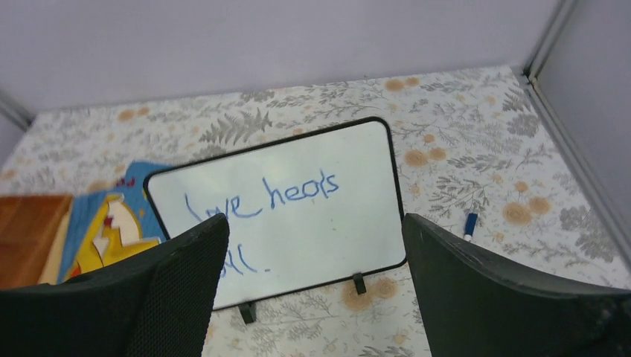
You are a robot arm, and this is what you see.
Distance between end-effector fingertips and the whiteboard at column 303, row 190? In inches, please.
9.6 inches
Please report the distance between the fingertips and the blue marker. In inches, please.
16.5 inches
